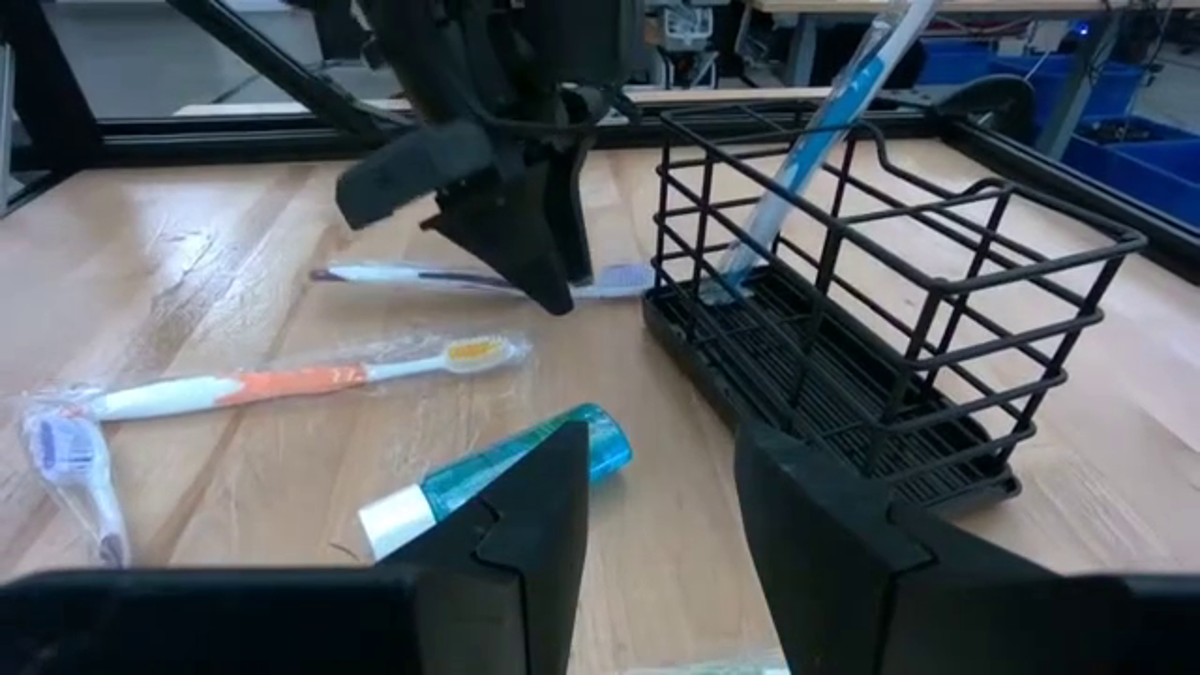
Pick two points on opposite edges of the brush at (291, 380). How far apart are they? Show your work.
Real size ~ 17.9 cm
Opposite edges: (85, 409), (525, 348)
Size in pixels = sqrt((525 - 85)**2 + (409 - 348)**2) = 444 px
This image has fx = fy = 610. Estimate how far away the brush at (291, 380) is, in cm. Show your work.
Distance from the camera = focal length * real size / size in pixels = 610 * 17.9 / 444 = 24.6 cm
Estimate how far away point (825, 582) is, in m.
0.071
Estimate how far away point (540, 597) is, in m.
0.065
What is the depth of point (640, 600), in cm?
18.3
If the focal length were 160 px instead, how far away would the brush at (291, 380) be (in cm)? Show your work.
Distance from the camera = focal length * real size / size in pixels = 160 * 17.9 / 444 = 6.5 cm
